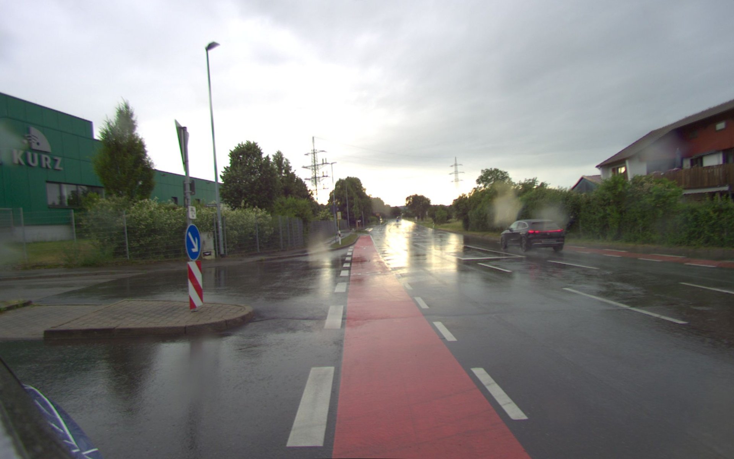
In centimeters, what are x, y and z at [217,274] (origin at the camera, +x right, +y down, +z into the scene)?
(-704, 218, 1866)

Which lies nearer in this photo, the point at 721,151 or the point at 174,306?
the point at 174,306

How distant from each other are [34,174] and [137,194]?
26.5 ft

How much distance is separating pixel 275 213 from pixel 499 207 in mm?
22405

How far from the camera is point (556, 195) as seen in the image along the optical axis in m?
26.6

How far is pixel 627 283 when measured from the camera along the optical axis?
20.3 metres

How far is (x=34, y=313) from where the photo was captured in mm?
7027

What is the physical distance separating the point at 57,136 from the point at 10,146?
3162 mm

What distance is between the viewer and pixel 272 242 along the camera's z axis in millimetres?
24759

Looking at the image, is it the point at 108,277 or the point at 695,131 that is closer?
the point at 108,277

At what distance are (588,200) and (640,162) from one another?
33.6 ft

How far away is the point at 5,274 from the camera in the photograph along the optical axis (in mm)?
13402

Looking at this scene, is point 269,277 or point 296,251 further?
point 296,251

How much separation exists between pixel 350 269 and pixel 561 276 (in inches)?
377

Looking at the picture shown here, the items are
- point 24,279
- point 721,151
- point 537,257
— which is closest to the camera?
point 24,279

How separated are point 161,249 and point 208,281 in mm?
3169

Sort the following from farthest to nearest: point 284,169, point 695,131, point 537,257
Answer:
point 284,169 → point 695,131 → point 537,257

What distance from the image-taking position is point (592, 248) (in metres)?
20.6

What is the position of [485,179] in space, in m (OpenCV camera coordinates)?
(25.62, -9.67, 78.51)

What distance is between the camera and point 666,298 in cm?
1776

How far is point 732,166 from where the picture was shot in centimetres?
2258

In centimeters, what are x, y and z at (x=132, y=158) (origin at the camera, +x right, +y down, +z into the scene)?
(-1119, -329, 1864)

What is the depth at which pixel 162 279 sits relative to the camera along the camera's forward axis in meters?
16.9
